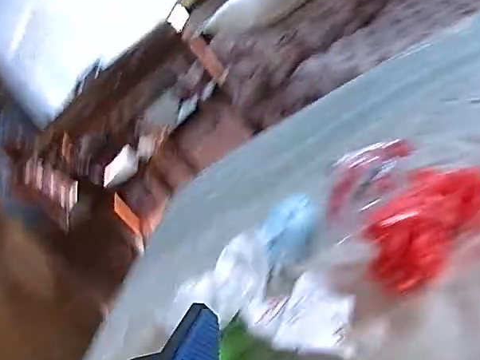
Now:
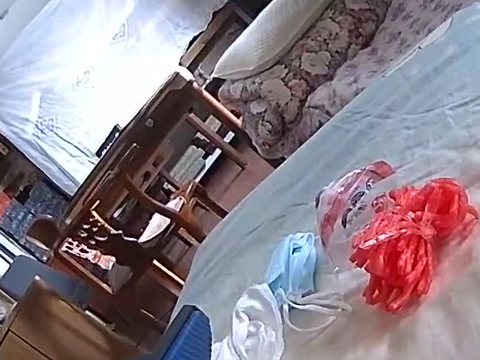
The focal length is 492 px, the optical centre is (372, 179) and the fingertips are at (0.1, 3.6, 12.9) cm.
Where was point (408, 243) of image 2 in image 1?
[426, 227]
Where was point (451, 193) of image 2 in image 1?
[476, 185]
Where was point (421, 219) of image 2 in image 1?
[442, 206]
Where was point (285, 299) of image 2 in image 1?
[275, 263]
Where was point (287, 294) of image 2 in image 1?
[279, 258]
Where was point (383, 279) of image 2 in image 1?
[392, 259]
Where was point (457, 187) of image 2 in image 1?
out of view
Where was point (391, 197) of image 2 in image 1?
[408, 178]
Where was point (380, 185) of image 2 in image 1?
[396, 165]
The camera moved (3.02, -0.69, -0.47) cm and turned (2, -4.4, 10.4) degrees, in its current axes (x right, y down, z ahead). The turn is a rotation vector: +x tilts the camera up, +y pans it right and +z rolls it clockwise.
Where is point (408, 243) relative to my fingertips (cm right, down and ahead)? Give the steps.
Match in image 1: (426, 227)
Lens distortion: small
Corrected for the turn = (426, 227) rotated by (-2, 4.4, -10.4) degrees = (474, 231)
Disparity in x = 474 − 408 = 66 px
Pixels from centre = 474 − 372 = 102 px
Depth = (focal length × move right − pixels from centre × move ahead) / disparity = (492 × 3.02 − 102 × (-0.47)) / 66 = (1485.84 − (-47.94)) / 66 = 1533.78 / 66 = 23.2 cm
Right of the camera = (x − centre x) × depth / focal length = (408 − 372) × 23.2 / 492 = 1.7 cm
Down from the camera = (y − centre y) × depth / focal length = (243 − 179) × 23.2 / 492 = 3.0 cm
From the fingertips = (right, down, depth) − fingertips = (1.7, 3.0, 23.2) − (0.1, 3.6, 12.9) = (1.6, -0.6, 10.3) cm
Between the fingers? no
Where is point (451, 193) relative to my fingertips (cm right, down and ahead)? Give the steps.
Match in image 1: (476, 185)
Lens distortion: small
Corrected for the turn = (476, 185) rotated by (-2, 4.4, -10.4) degrees = (517, 180)
Disparity in x = 517 − 451 = 66 px
Pixels from centre = 517 − 372 = 145 px
Depth = (focal length × move right − pixels from centre × move ahead) / disparity = (492 × 3.02 − 145 × (-0.47)) / 66 = (1485.84 − (-68.15)) / 66 = 1553.99 / 66 = 23.5 cm
Right of the camera = (x − centre x) × depth / focal length = (451 − 372) × 23.5 / 492 = 3.8 cm
Down from the camera = (y − centre y) × depth / focal length = (193 − 179) × 23.5 / 492 = 0.7 cm
From the fingertips = (right, down, depth) − fingertips = (3.8, 0.7, 23.5) − (0.1, 3.6, 12.9) = (3.7, -2.9, 10.6) cm
Between the fingers? no
